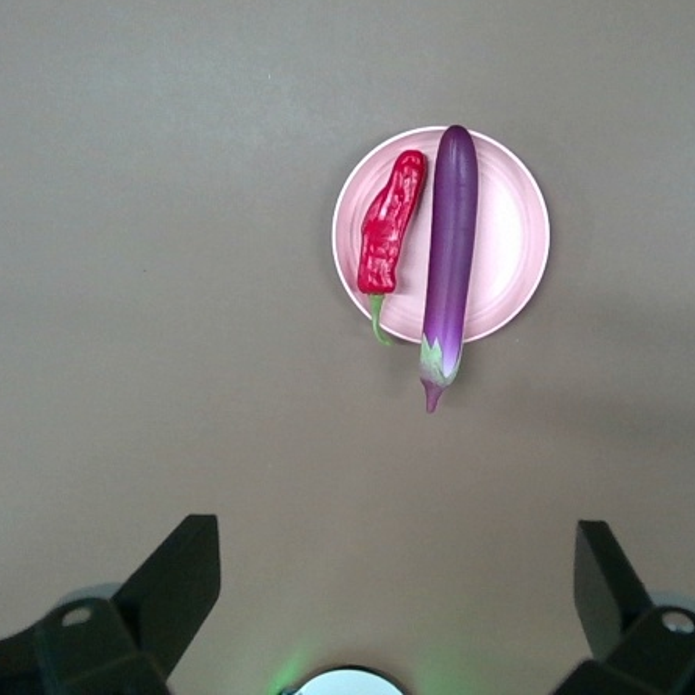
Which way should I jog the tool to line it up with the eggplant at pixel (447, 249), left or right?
right
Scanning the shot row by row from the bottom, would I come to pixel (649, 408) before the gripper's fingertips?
no
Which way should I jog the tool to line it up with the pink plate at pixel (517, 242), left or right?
right
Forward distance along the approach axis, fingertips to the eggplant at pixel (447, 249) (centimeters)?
37.5
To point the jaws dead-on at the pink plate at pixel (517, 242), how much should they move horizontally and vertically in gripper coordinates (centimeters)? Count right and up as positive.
[8.5, 10.5]
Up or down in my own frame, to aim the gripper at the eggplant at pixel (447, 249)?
up
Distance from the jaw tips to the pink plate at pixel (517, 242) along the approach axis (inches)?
16.1
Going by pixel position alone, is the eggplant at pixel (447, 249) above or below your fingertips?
above
